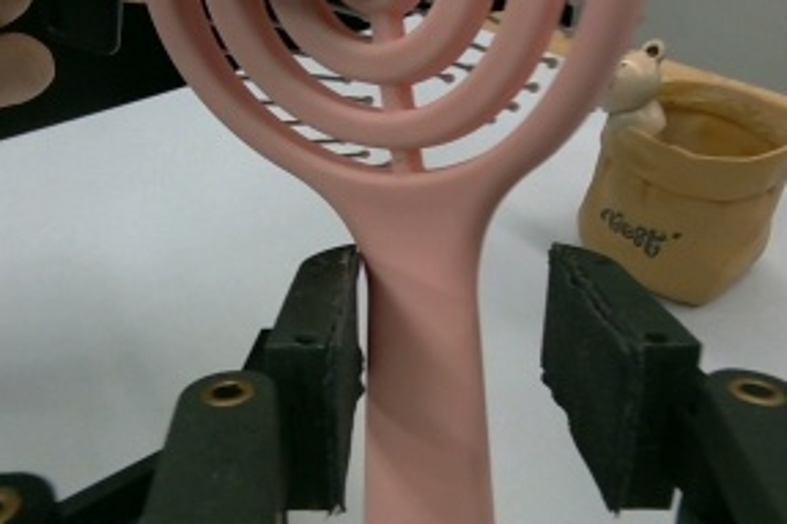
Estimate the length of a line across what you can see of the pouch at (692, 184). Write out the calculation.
Physical size: about 7.8 cm
Edge pixels: (601, 139), (771, 224)
Apparent size = sqrt((771 - 601)^2 + (224 - 139)^2) = 190 px
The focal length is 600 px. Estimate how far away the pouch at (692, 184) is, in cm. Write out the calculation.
Distance from the camera = focal length * physical size / apparent size = 600 * 7.8 / 190 = 24.6 cm
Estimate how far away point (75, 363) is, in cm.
28.0
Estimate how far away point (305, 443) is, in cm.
6.8
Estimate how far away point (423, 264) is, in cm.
7.9
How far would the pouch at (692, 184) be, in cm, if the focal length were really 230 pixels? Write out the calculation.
Distance from the camera = focal length * physical size / apparent size = 230 * 7.8 / 190 = 9.4 cm
